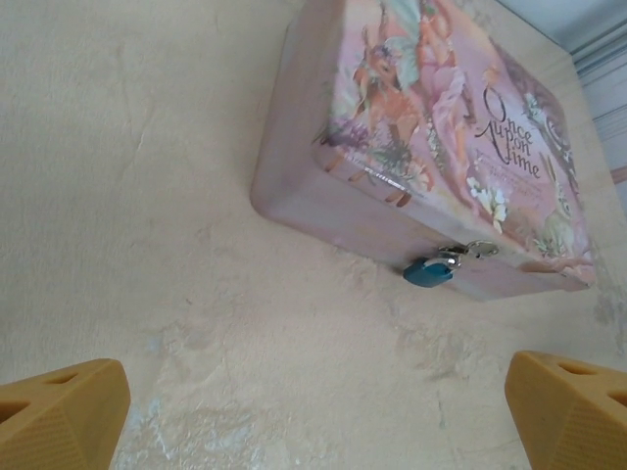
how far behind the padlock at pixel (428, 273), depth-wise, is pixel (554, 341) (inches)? My estimate is 5 in.
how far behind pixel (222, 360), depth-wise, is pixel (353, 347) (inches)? My estimate is 2 in.
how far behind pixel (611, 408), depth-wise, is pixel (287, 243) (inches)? My estimate is 7 in.
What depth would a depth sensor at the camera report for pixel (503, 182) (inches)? 10 in.
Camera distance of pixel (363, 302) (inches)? Maybe 10 in.
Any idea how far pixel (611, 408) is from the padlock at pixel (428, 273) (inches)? ~7 in
